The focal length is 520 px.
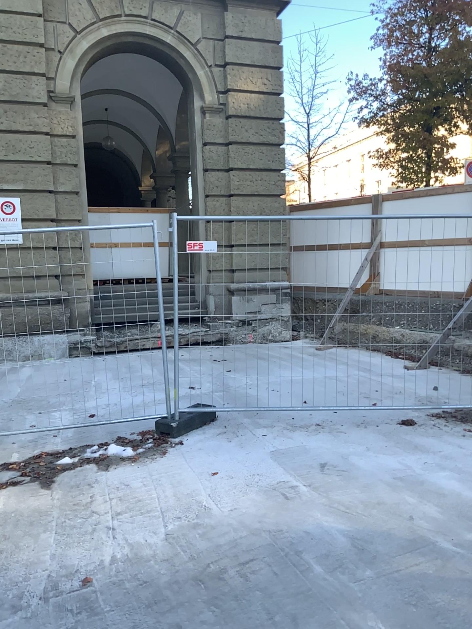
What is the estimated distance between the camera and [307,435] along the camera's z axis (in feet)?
15.1

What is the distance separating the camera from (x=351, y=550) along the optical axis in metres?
2.73

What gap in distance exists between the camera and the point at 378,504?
3230 mm

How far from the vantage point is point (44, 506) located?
3506 mm

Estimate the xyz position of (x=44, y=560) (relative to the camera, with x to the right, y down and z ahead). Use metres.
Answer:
(-1.04, 1.38, 2.85)

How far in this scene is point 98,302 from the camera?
473cm

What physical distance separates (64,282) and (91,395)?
110 cm

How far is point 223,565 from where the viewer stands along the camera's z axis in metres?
2.66

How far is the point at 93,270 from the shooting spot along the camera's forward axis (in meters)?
4.74

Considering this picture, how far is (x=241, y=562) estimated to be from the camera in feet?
8.77

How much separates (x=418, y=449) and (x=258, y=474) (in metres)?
1.35

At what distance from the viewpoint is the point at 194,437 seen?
4691 millimetres

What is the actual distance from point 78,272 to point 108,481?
1.89 m

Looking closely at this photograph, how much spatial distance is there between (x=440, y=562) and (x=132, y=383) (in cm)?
313

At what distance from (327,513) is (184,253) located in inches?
103

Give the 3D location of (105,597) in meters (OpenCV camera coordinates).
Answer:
(-0.61, 1.37, 2.47)

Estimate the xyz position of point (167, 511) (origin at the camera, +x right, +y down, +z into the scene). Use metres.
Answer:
(-0.43, 1.29, 3.31)

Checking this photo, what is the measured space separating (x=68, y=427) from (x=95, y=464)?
2.61 feet
